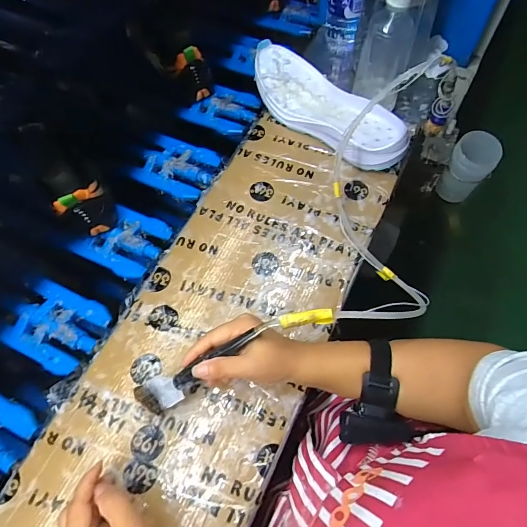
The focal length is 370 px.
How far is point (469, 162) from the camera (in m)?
0.649
